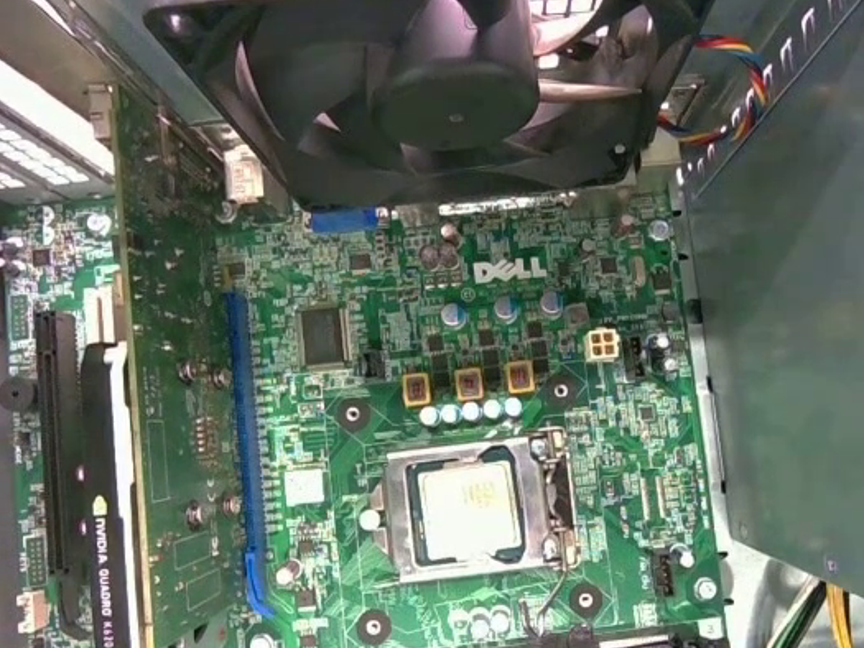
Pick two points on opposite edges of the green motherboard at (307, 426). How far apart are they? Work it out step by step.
Actual span ≈ 24.2 cm
Opposite edges: (17, 438), (696, 410)
Span in pixels = √((696 - 17)² + (438 - 410)²) = 680 px
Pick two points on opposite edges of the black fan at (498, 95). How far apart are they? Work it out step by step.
Actual span ≈ 9.5 cm
Opposite edges: (208, 95), (665, 95)
Span in pixels = 665 - 208 = 457 px
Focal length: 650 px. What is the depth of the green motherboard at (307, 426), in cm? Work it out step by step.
Distance = focal length · actual span / span in pixels = 650 · 24.2 / 680 = 23.1 cm
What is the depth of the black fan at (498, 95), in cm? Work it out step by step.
Distance = focal length · actual span / span in pixels = 650 · 9.5 / 457 = 13.5 cm
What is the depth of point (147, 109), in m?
0.182
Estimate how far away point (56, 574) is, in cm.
21.1
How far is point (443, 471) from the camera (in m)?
0.227
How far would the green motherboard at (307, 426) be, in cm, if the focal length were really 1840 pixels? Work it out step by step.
Distance = focal length · actual span / span in pixels = 1840 · 24.2 / 680 = 65.5 cm
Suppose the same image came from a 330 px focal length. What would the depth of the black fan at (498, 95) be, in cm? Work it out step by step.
Distance = focal length · actual span / span in pixels = 330 · 9.5 / 457 = 6.9 cm
